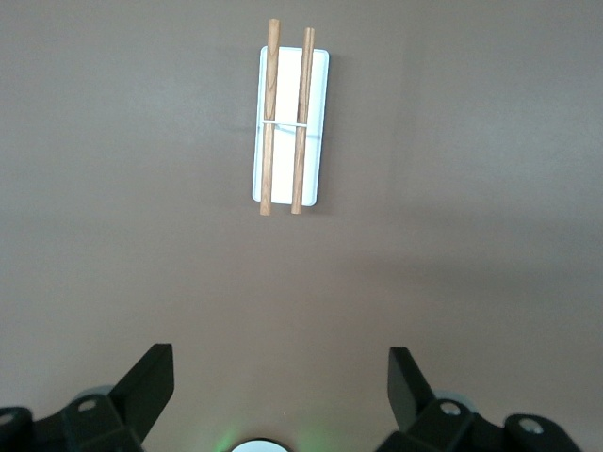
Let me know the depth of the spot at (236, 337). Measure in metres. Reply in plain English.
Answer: The camera is separated from the spot at (236, 337) by 0.665 m.
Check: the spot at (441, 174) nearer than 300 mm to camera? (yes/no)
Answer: No
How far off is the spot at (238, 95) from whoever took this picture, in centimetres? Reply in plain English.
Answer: In this image, the depth of the spot at (238, 95) is roughly 58.5 cm.
